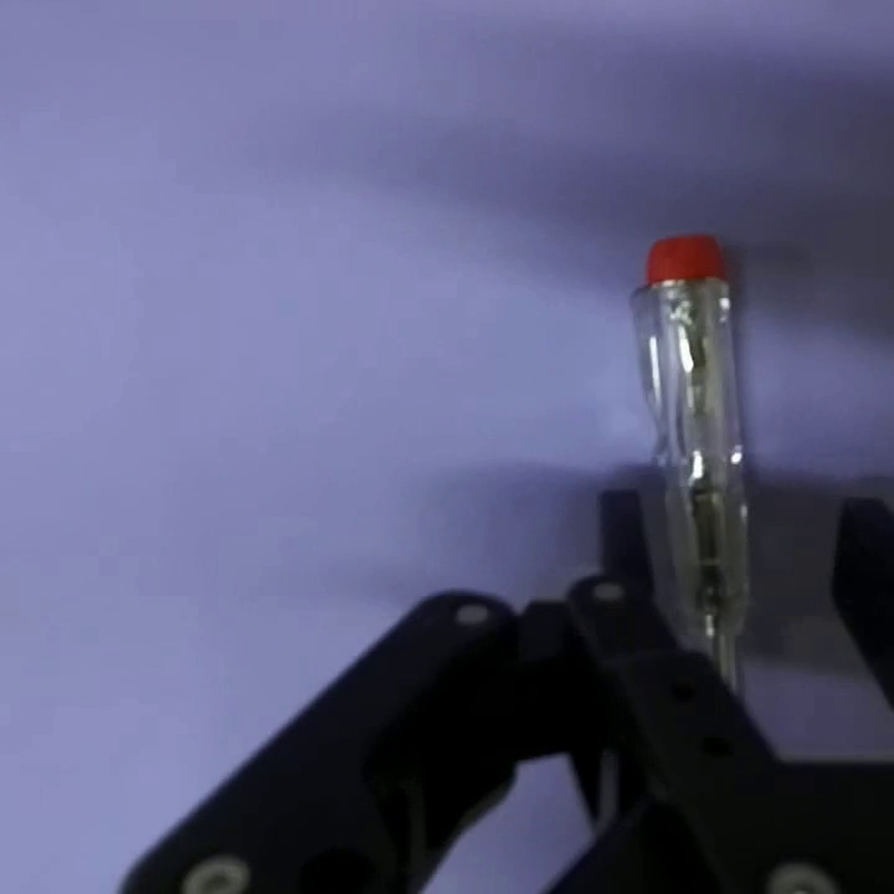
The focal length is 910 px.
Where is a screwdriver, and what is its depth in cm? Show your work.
Location: (698, 410)
Opposite edges: (658, 467), (742, 460)
Apparent span = √((742 - 658)² + (467 - 460)²) = 84 px
Physical span ≈ 1.7 cm
Distance = focal length × physical span / apparent span = 910 × 1.7 / 84 = 18.4 cm
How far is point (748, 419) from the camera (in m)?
0.187
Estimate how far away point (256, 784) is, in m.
0.089
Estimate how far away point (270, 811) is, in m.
0.085
